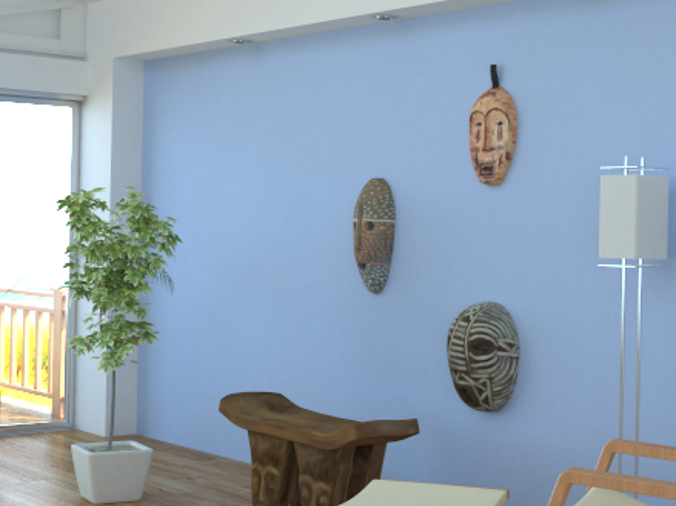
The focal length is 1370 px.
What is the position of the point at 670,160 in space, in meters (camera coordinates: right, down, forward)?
(1.23, -0.34, 4.96)

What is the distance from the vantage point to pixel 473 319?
5.62 meters

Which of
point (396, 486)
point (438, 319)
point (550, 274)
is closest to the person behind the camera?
point (396, 486)

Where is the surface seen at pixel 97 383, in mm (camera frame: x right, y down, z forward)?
(-1397, 764, 8143)

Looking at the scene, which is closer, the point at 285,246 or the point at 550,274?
the point at 550,274

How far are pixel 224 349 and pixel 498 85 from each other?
2.47 metres

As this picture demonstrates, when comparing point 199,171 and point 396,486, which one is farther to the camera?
point 199,171

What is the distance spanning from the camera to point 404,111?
6.20 meters

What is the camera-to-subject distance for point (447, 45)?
597cm

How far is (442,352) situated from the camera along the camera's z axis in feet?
19.6

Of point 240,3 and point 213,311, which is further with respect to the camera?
point 213,311

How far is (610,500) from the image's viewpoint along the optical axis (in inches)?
158

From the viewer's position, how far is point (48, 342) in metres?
8.30

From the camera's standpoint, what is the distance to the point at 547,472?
17.9 ft

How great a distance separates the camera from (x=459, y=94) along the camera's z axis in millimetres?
5897

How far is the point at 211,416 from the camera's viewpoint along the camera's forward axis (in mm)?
7511

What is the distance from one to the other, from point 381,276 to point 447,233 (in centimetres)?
46

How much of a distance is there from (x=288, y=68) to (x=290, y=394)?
165cm

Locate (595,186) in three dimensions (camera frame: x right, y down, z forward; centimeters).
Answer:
(100, -26, 526)

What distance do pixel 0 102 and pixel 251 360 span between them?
2.26 meters

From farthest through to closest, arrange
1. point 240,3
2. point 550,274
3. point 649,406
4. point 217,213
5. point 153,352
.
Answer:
point 153,352, point 217,213, point 240,3, point 550,274, point 649,406

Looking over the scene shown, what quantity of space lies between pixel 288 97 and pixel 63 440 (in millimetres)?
2466

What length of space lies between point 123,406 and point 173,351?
1.79ft
